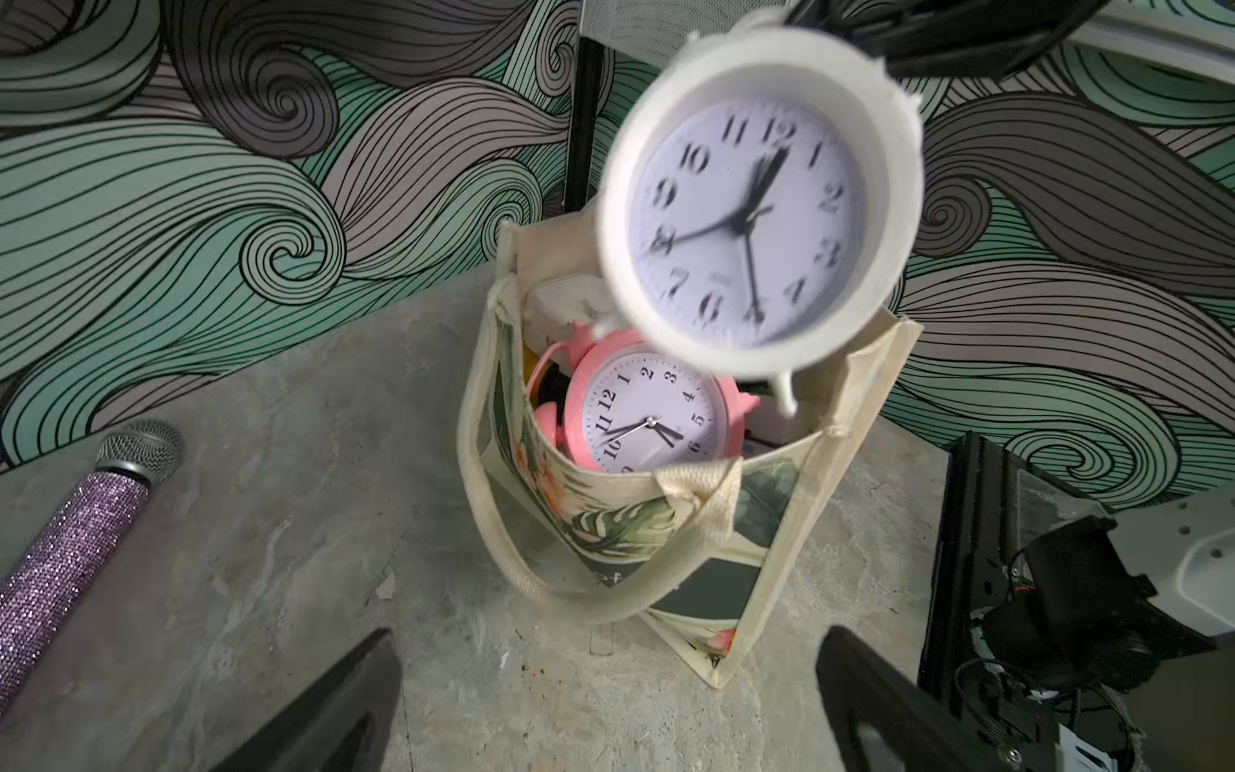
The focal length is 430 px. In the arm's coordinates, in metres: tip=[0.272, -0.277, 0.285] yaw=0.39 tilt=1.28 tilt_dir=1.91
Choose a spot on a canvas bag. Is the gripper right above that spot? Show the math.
Canvas bag: pixel (767, 536)
Where the gripper would land: below the image
Error right in the image ≈ 0.103 m
Error up in the image ≈ 0.087 m
Image right, in the arm's axes = (cos(yaw), sin(yaw)) = (cos(0.39), sin(0.39)) = (0.925, 0.380)
Image up, in the arm's axes = (-sin(yaw), cos(yaw)) = (-0.380, 0.925)
Move = error right × image right + error up × image up = 0.103 × (0.925, 0.380) + 0.087 × (-0.380, 0.925) = (0.062, 0.120) m
Target = tip + move = (0.272, -0.277) + (0.062, 0.120) = (0.334, -0.157) m
Distance to move = √(0.062² + 0.120²) = 0.135 m
Lined up (within 0.02 m)? 0.135 ≥ 0.02, so no
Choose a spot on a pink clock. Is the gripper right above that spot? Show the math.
Pink clock: pixel (649, 414)
Where the gripper would land: below the image
Error right in the image ≈ 0.036 m
Error up in the image ≈ 0.145 m
Image right, in the arm's axes = (cos(yaw), sin(yaw)) = (cos(0.39), sin(0.39)) = (0.925, 0.380)
Image up, in the arm's axes = (-sin(yaw), cos(yaw)) = (-0.380, 0.925)
Move = error right × image right + error up × image up = 0.036 × (0.925, 0.380) + 0.145 × (-0.380, 0.925) = (-0.022, 0.148) m
Target = tip + move = (0.272, -0.277) + (-0.022, 0.148) = (0.250, -0.129) m
Distance to move = √((-0.022)² + 0.148²) = 0.150 m
Lined up (within 0.02 m)? 0.150 ≥ 0.02, so no
